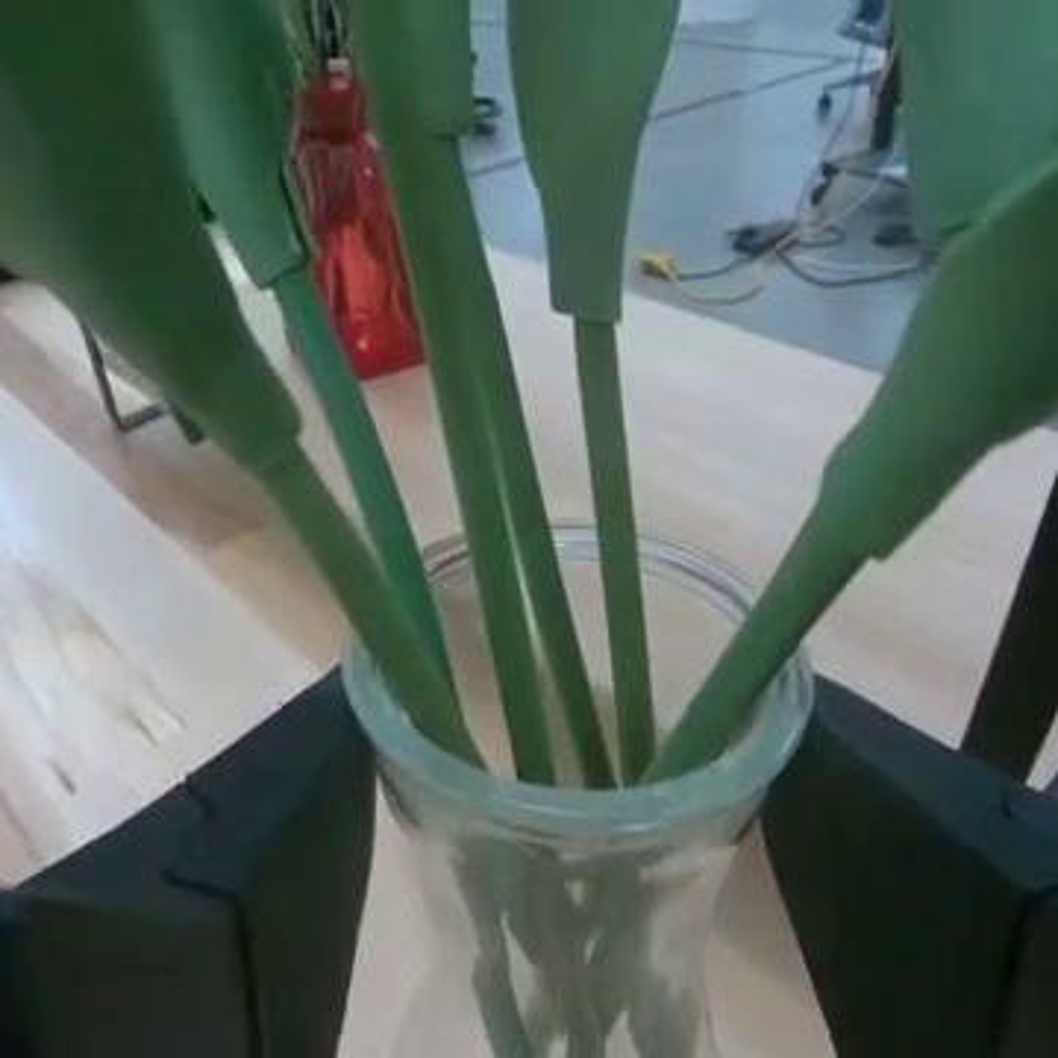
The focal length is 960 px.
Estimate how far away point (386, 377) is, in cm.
38.6
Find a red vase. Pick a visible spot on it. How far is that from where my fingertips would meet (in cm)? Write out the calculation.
Where the fingertips would meet: at (566, 696), depth ≈ 10.9 cm
Red vase: at (362, 280), depth ≈ 36.7 cm
Forward = object depth - fingertip depth = 36.7 - 10.9 = 25.8 cm
Right of the fingertips ≈ -5.3 cm
Down from the fingertips ≈ -11.6 cm
Distance = √(forward² + right² + down²) = √(25.8² + (-5.3)² + (-11.6)²) = 28.8 cm
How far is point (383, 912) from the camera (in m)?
0.241
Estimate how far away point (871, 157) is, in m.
3.394
